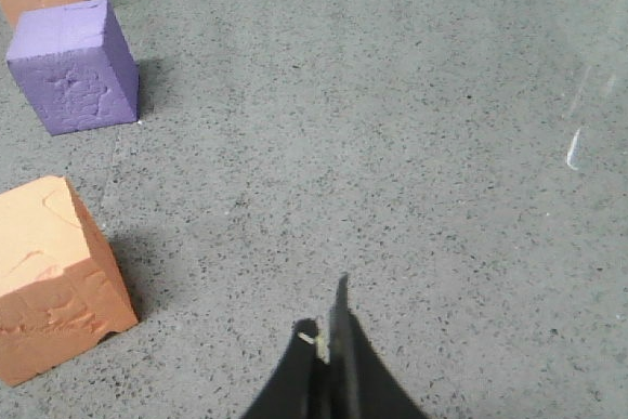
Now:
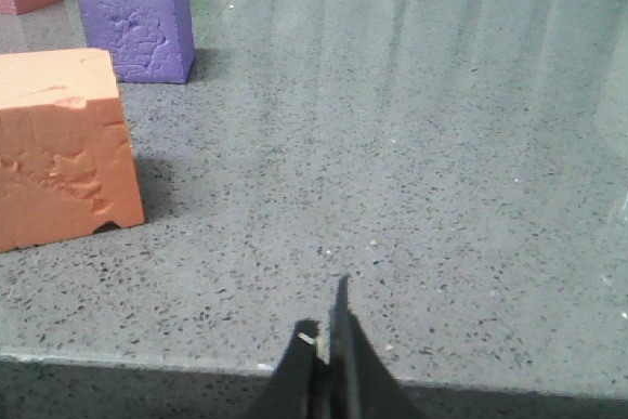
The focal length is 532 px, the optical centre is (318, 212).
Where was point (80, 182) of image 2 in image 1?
[76, 318]
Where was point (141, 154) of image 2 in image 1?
[116, 232]
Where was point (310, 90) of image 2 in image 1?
[260, 107]
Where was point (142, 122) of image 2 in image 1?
[108, 188]
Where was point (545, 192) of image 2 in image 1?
[485, 213]
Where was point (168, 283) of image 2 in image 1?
[172, 388]
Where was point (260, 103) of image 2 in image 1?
[214, 136]
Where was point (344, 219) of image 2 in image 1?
[311, 282]
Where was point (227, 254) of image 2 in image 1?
[216, 346]
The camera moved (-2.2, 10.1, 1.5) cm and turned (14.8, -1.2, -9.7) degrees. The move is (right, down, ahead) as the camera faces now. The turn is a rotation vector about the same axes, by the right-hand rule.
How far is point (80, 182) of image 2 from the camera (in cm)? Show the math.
Same point in image 1: (76, 318)
Lens distortion: small
Without the rotation = (76, 318) rotated by (-14.8, 1.2, 9.7) degrees = (43, 423)
Parallax in y = 423 − 182 = 241 px
Pixels from centre = 423 − 212 = 211 px
Depth = (focal length × move down − pixels from centre × move ahead) ÷ parallax = (532 × 10.1 − 211 × 1.5) ÷ 241 = (5373.2 − 316.5) ÷ 241 = 5056.7 ÷ 241 = 21.0 cm
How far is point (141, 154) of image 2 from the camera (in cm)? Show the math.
Same point in image 1: (116, 232)
Lens distortion: small
Without the rotation = (116, 232) rotated by (-14.8, 1.2, 9.7) degrees = (109, 337)
Parallax in y = 337 − 154 = 183 px
Pixels from centre = 337 − 212 = 125 px
Depth = (focal length × move down − pixels from centre × move ahead) ÷ parallax = (532 × 10.1 − 125 × 1.5) ÷ 183 = (5373.2 − 187.5) ÷ 183 = 5185.7 ÷ 183 = 28.3 cm
